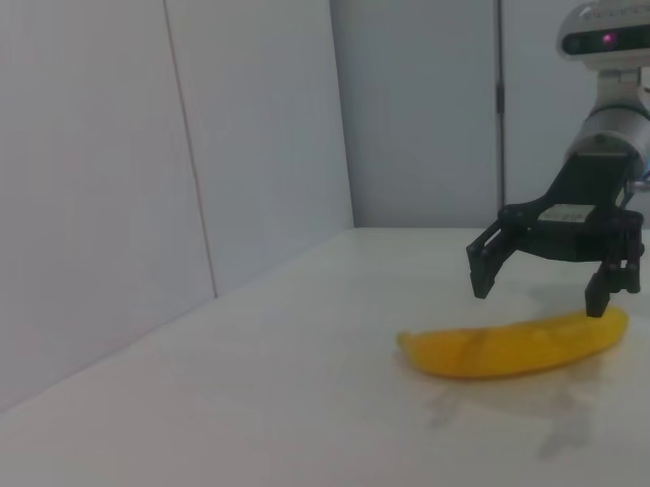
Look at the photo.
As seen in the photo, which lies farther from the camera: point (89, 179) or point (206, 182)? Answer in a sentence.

In this photo, of point (89, 179) and point (206, 182), the more distant one is point (206, 182).

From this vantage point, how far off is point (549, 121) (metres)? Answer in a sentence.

Point (549, 121) is at a depth of 0.813 m.

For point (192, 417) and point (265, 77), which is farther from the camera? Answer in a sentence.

Between point (192, 417) and point (265, 77), the one lying at greater depth is point (265, 77).

